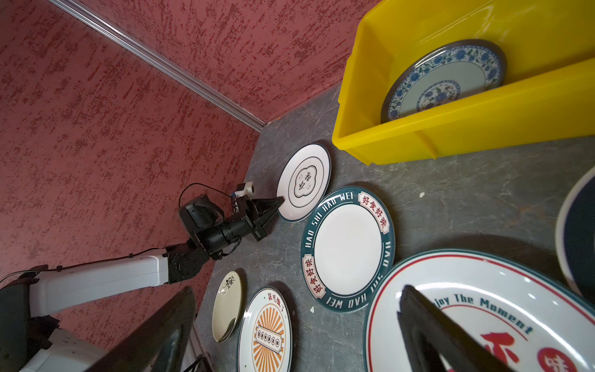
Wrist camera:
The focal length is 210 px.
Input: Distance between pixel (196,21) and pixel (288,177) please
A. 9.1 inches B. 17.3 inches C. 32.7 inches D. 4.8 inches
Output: B.
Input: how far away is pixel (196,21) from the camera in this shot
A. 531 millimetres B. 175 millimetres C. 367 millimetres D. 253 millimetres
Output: A.
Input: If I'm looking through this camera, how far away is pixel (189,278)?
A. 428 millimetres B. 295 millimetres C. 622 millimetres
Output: A.
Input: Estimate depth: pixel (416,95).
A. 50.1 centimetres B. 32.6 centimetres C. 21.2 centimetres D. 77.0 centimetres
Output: B.
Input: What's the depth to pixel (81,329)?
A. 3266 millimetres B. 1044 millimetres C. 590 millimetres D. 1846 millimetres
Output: C.
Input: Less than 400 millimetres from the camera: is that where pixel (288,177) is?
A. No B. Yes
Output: A.
